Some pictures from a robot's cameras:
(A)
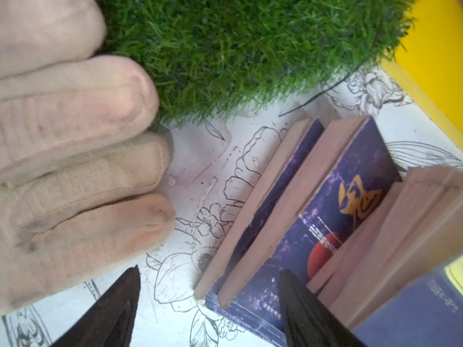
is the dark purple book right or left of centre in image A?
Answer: Right
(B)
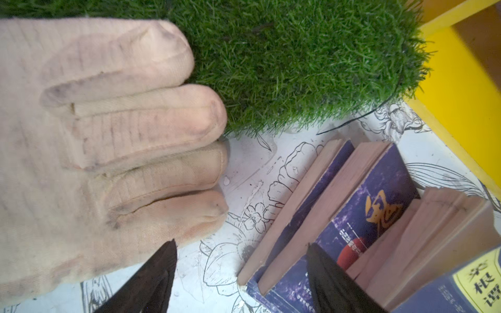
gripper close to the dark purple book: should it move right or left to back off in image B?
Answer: Left
